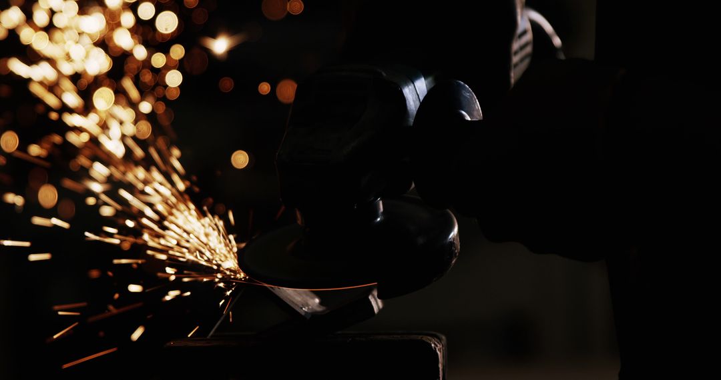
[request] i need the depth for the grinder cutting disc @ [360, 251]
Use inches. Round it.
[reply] 21
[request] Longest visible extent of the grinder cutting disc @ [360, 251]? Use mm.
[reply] 130
